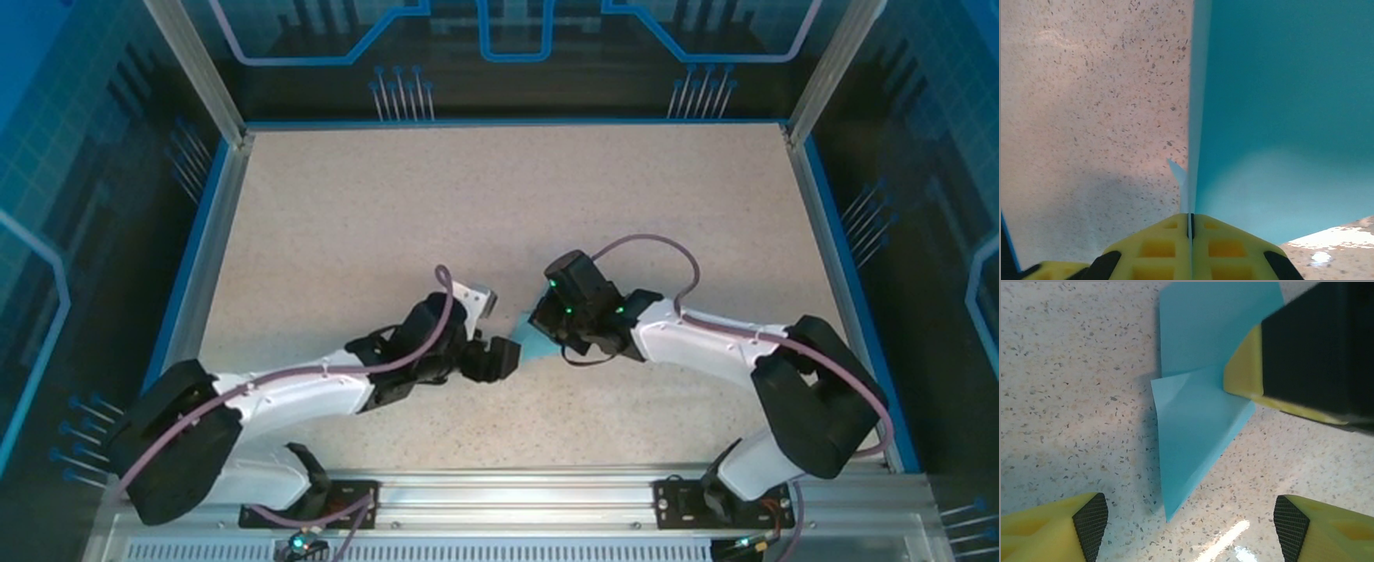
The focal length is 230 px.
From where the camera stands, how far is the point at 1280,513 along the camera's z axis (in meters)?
0.087

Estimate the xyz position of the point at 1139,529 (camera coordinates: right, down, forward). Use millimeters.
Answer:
(-32, 72, 151)

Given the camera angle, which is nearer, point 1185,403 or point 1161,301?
point 1185,403

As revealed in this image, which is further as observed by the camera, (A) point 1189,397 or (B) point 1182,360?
(B) point 1182,360

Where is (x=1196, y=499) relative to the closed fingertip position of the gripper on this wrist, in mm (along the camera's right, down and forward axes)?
(6, 25, 78)

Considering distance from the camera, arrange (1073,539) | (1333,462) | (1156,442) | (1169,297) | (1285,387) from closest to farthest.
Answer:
(1073,539) < (1285,387) < (1156,442) < (1169,297) < (1333,462)

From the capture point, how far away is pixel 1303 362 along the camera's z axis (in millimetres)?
91

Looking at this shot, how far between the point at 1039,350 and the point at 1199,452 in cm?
13.6

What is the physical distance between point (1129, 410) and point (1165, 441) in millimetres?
44

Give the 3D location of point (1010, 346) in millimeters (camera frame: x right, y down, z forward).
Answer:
(-124, -52, 156)

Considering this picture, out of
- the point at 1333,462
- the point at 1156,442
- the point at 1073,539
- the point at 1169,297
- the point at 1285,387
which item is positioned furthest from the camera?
the point at 1333,462

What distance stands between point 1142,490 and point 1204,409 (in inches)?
2.82

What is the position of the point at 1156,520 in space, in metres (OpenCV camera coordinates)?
(-0.022, 0.068, 0.156)

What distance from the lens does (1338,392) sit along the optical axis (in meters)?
0.082

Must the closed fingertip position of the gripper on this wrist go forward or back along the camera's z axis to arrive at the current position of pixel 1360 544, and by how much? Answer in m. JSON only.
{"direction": "back", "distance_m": 0.035}

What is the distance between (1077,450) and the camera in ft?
0.498

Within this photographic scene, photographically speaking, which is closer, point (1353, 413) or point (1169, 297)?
point (1353, 413)

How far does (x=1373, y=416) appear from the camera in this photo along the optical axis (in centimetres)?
8.3

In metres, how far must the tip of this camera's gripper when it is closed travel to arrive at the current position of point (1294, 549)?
0.040

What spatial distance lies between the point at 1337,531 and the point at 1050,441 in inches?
6.22

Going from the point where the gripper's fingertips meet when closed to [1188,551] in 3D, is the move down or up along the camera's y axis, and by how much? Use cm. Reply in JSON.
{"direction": "down", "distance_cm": 5.6}

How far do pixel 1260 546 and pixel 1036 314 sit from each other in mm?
248

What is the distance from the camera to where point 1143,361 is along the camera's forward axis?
7.52 inches

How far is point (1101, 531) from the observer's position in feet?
0.298

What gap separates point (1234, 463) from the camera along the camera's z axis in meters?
0.192

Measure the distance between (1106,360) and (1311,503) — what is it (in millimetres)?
166

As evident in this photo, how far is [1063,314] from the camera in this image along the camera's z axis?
0.584 feet
